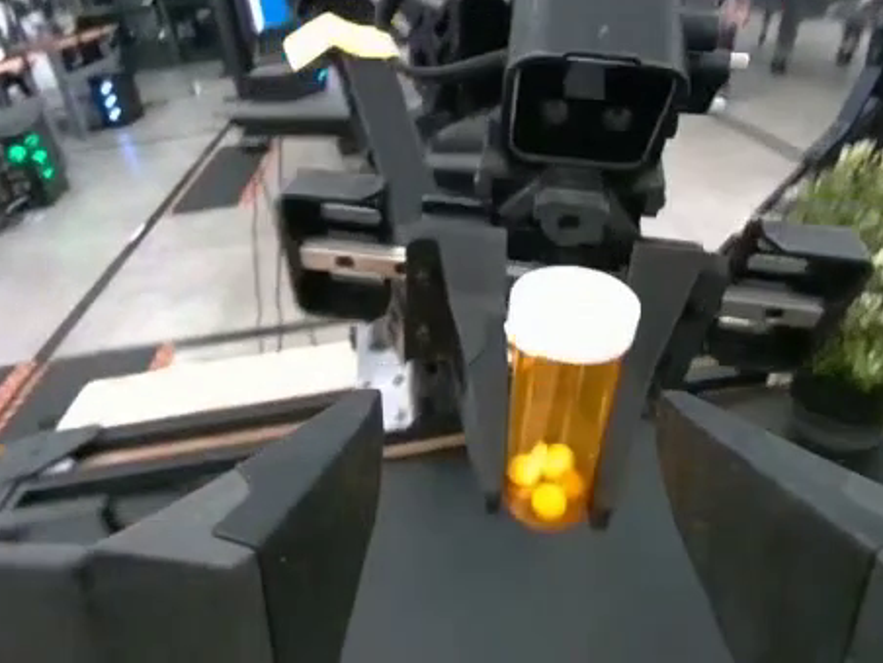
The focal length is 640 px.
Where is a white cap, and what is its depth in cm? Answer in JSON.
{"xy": [573, 317], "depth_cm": 12.3}
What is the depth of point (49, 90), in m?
4.953
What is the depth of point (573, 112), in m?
0.184
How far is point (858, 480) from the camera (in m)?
0.071
